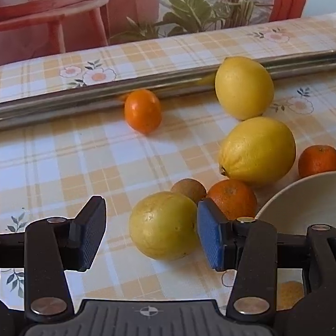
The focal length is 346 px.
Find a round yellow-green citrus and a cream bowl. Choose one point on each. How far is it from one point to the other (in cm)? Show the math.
Round yellow-green citrus: at (163, 224), depth ≈ 20.1 cm
Cream bowl: at (331, 203), depth ≈ 24.0 cm
Gap in the image plane ≈ 13.5 cm
Depth gap = 24.0 − 20.1 = 3.9 cm
Total distance = √(gap in the image plane² + depth gap²) = √(13.5² + 3.9²) = 14.1 cm
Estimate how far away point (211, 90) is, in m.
0.361
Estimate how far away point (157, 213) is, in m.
0.204
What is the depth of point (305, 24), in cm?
52.4
